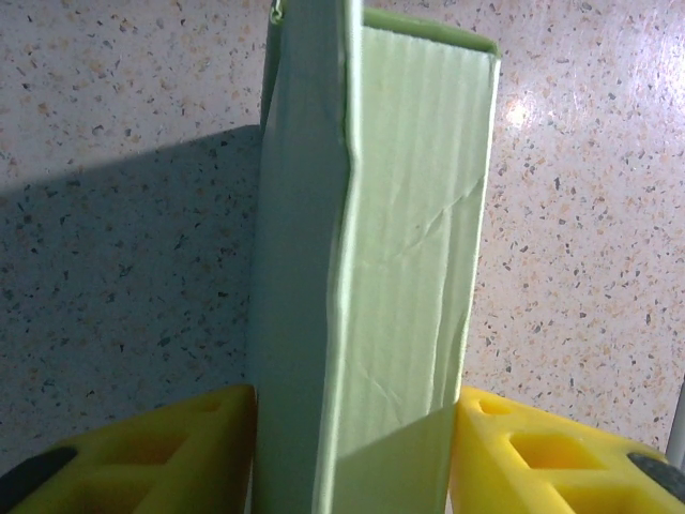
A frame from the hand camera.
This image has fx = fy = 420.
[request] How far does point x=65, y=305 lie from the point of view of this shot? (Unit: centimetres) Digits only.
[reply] 15.8
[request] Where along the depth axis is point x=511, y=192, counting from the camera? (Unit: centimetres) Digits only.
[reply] 18.7
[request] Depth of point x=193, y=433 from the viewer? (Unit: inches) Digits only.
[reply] 2.7
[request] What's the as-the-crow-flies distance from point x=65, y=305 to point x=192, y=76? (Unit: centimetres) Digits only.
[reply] 10.0
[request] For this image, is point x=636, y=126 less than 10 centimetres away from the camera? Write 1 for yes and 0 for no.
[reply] 0
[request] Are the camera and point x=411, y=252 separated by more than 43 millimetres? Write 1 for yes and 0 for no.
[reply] 1
